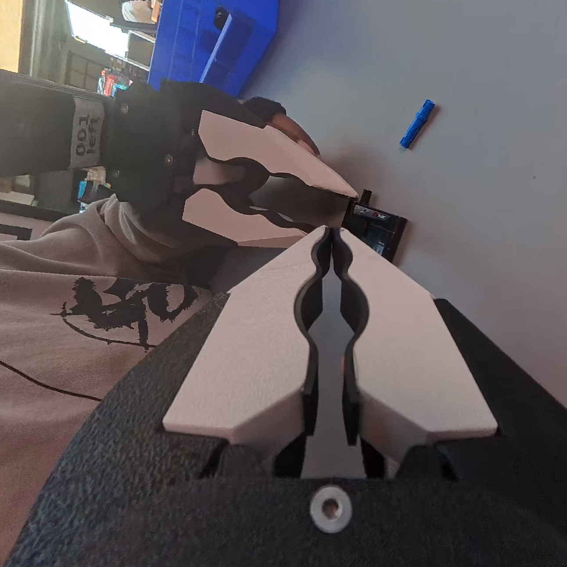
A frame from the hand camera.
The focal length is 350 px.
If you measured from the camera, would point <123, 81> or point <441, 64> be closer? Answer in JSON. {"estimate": "point <441, 64>"}
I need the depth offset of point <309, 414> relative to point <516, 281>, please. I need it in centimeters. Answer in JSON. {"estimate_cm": -3.5}
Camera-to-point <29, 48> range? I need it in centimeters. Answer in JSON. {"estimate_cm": 538.0}
